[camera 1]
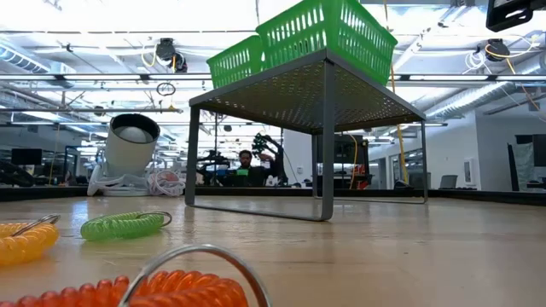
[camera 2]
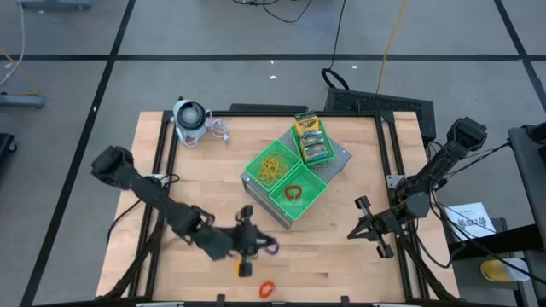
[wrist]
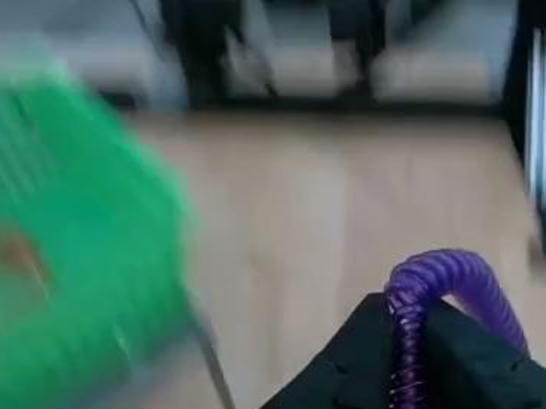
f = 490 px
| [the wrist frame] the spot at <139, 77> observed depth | 65.1 centimeters |
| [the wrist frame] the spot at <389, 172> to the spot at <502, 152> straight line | 13.1 centimeters |
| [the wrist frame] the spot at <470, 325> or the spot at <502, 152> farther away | the spot at <502, 152> |
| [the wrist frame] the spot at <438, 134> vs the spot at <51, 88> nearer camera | the spot at <51, 88> |
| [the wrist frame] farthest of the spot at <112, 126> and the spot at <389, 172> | the spot at <389, 172> |
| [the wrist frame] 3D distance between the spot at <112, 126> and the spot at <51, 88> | 6.5 centimeters |
